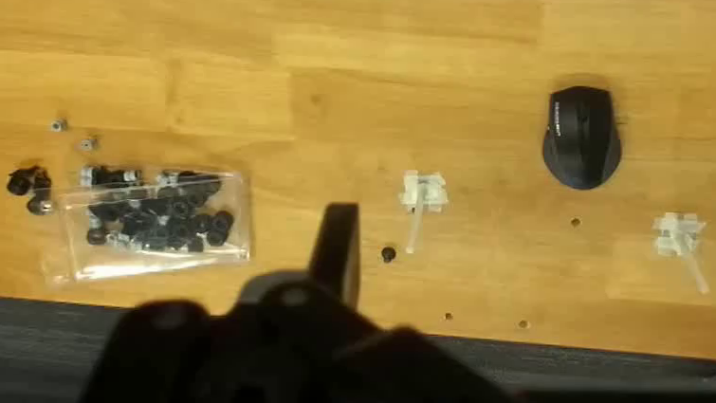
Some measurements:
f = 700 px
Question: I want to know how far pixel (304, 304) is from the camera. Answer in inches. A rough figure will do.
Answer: 5 in

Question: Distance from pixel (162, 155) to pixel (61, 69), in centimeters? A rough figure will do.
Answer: 13 cm

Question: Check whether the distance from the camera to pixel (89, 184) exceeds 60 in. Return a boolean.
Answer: false

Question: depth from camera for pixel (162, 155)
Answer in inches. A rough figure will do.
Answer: 29 in

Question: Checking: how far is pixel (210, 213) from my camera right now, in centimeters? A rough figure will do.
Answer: 76 cm

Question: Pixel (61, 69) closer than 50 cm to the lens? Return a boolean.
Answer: false

